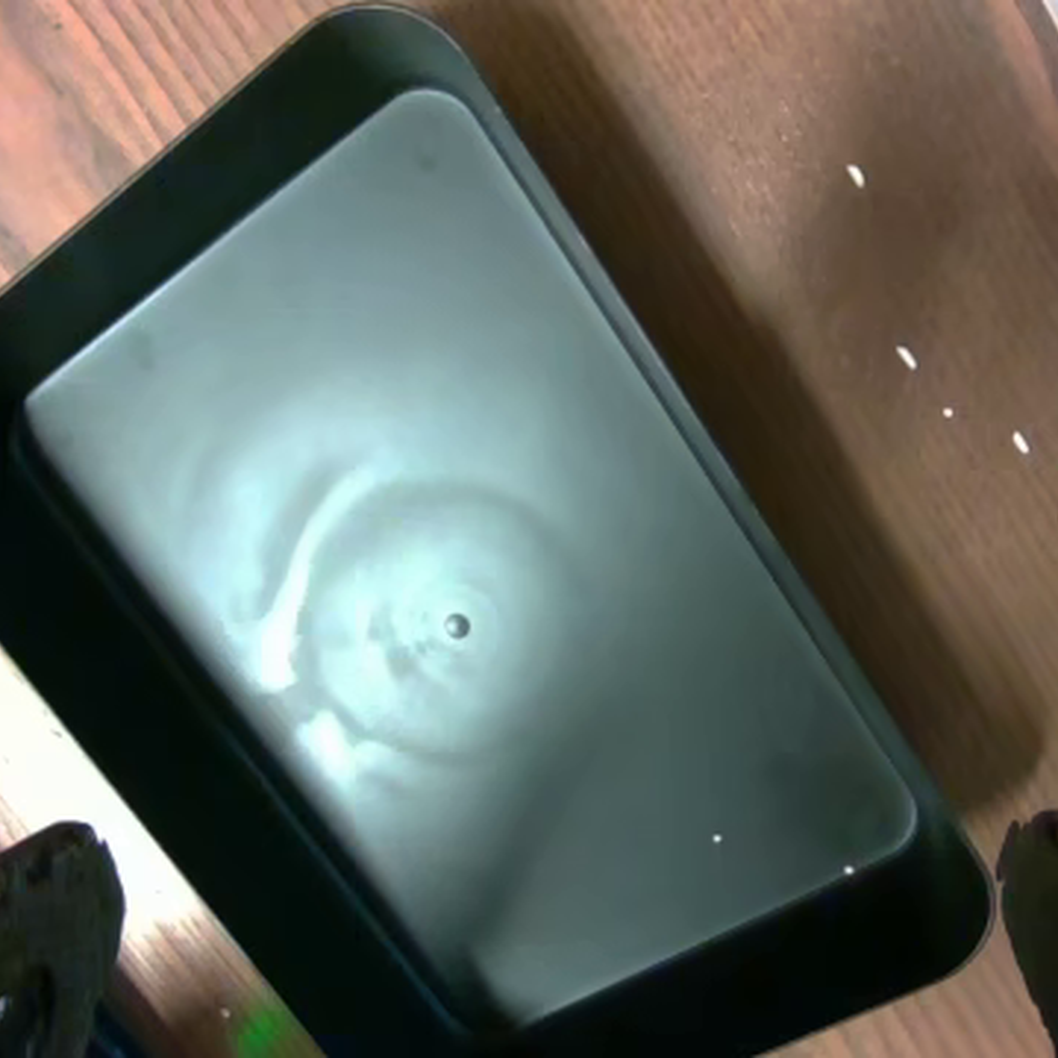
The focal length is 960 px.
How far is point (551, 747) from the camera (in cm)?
28.1
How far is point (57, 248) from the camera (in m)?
0.221
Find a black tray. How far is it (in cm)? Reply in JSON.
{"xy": [312, 486], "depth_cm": 27.1}
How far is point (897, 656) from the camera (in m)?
0.262
